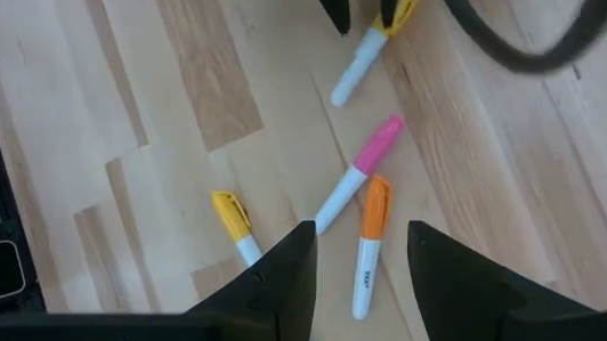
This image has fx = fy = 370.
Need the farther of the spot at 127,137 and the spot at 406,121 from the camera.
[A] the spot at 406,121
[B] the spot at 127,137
[B]
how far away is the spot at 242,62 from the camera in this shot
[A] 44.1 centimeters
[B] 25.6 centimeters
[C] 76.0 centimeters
[B]
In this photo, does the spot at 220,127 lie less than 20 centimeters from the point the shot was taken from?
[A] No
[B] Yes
[A]
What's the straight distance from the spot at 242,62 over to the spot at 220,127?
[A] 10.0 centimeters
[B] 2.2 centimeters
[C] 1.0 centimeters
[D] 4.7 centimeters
[D]
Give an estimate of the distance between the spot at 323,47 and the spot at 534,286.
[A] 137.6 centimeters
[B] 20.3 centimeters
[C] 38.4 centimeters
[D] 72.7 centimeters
[B]
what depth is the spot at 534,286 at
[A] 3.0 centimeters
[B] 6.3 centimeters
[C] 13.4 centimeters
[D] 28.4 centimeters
[B]
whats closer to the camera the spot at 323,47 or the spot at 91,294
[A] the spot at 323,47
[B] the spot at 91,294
[A]
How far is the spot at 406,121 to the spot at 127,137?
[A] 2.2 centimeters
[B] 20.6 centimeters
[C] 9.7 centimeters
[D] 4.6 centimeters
[B]
